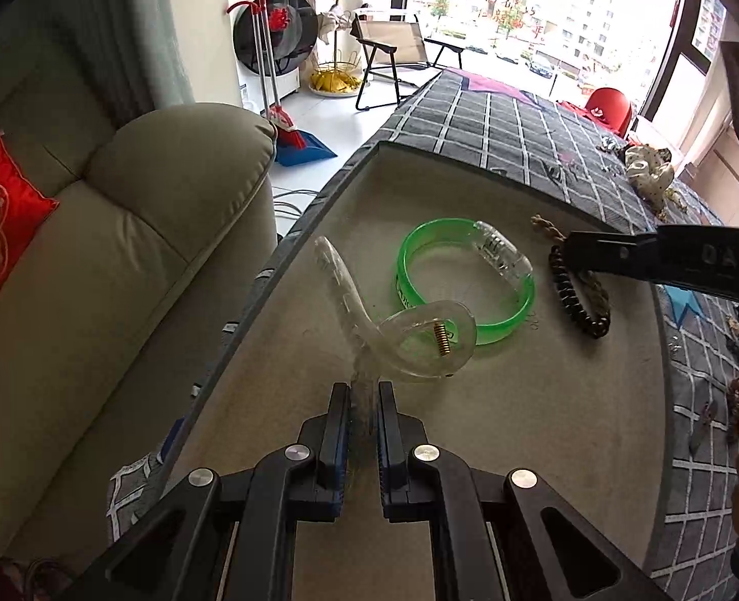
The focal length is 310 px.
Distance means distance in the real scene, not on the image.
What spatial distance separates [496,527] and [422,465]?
2.7 centimetres

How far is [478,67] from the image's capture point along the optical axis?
155.1 centimetres

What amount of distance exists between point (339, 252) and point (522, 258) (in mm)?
103

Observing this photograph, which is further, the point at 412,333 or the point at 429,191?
the point at 429,191

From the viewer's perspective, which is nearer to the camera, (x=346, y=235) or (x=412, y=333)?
(x=412, y=333)

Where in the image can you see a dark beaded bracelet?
(570, 304)

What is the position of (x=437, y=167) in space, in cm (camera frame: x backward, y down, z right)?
(-19.1, -8.8, 4.5)

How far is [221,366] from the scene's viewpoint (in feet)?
0.35

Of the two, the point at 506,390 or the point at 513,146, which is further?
the point at 513,146

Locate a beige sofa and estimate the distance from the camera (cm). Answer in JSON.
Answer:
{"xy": [105, 279], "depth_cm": 27.2}

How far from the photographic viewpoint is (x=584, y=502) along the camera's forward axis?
4.09 inches

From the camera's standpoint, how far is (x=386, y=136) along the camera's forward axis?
26.6 cm

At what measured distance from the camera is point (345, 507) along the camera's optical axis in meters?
0.11

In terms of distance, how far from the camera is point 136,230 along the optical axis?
11.86 inches

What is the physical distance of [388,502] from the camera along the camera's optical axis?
6.5 centimetres

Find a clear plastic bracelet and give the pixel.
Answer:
[411,339]

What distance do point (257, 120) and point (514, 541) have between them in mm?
511

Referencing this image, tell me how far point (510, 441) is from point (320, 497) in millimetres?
97

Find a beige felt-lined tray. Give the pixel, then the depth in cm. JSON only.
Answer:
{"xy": [512, 421], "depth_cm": 12.8}

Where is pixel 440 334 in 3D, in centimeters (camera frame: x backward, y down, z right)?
(-12.2, 1.3, 2.8)

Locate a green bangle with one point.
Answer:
(413,258)

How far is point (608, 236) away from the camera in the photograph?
0.11m
